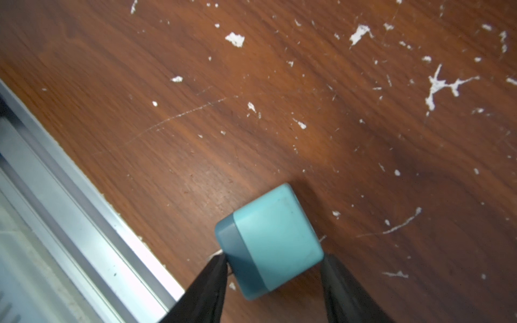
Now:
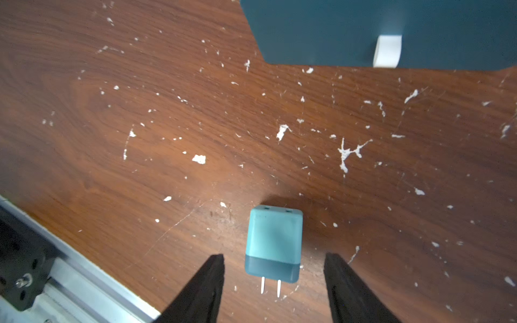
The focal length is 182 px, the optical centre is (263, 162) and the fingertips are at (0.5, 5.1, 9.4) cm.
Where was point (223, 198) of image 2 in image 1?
[254, 99]
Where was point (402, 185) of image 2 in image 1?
[502, 146]
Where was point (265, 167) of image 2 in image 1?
[323, 74]
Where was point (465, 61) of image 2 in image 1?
out of view
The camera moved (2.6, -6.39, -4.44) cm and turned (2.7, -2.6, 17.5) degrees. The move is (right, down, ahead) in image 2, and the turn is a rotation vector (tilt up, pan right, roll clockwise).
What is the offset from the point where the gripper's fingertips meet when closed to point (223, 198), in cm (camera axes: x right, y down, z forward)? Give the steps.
In image 1: (254, 99)
Lens distortion: small
Corrected for the turn = (254, 99) rotated by (-2.7, 2.6, -17.5) degrees = (245, 113)
Disparity in y = 113 − 198 = -85 px
Pixels from centre = 113 − 162 = -49 px
Depth = (focal length × move down − pixels from centre × move ahead) ÷ disparity = (182 × (-6.39) − (-49) × (-4.44)) ÷ (-85) = (-1162.98 − 217.56) ÷ (-85) = -1380.54 ÷ (-85) = 16.2 cm
Right of the camera ≈ -3.6 cm
Down from the camera ≈ 3.0 cm
Offset = (right, down, depth) − fingertips = (-3.6, 3.0, 16.2) − (0.5, 5.1, 9.4) = (-4.1, -2.1, 6.8) cm
Between the fingers? no
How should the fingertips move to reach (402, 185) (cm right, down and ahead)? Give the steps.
In image 1: (502, 146)
Lens distortion: small
Corrected for the turn = (502, 146) rotated by (-2.7, 2.6, -17.5) degrees = (507, 78)
Disparity in y = 78 − 185 = -107 px
Pixels from centre = 78 − 162 = -84 px
Depth = (focal length × move down − pixels from centre × move ahead) ÷ disparity = (182 × (-6.39) − (-84) × (-4.44)) ÷ (-107) = (-1162.98 − 372.96) ÷ (-107) = -1535.94 ÷ (-107) = 14.4 cm
Right of the camera = (x − centre x) × depth ÷ focal length = (402 − 263) × 14.4 ÷ 182 = 11.0 cm
Down from the camera = (y − centre y) × depth ÷ focal length = (185 − 162) × 14.4 ÷ 182 = 1.8 cm
Offset = (right, down, depth) − fingertips = (11.0, 1.8, 14.4) − (0.5, 5.1, 9.4) = (10.5, -3.3, 5.0) cm
Between the fingers? no
